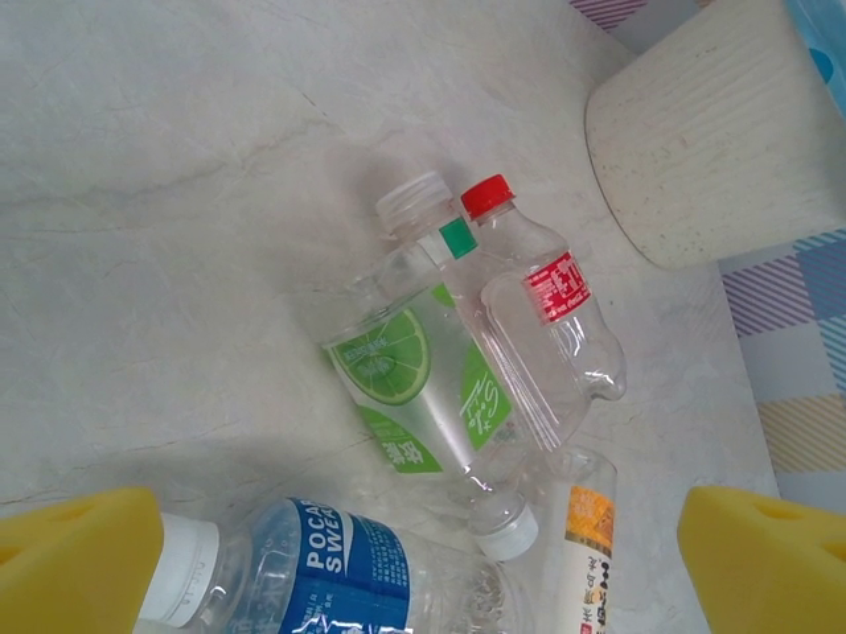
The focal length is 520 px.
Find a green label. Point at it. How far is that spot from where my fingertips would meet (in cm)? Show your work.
Where the fingertips would meet: at (419, 514), depth ≈ 9.3 cm
Green label: at (410, 456), depth ≈ 23.9 cm
Ahead = object depth - fingertip depth = 23.9 - 9.3 = 14.6 cm
Right of the fingertips ≈ -0.3 cm
Down from the fingertips ≈ 2.8 cm
Total distance = √(ahead² + right² + down²) = √(14.6² + (-0.3)² + 2.8²) = 14.9 cm
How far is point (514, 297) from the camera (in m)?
0.287
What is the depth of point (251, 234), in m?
0.251
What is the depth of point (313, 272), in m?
0.268
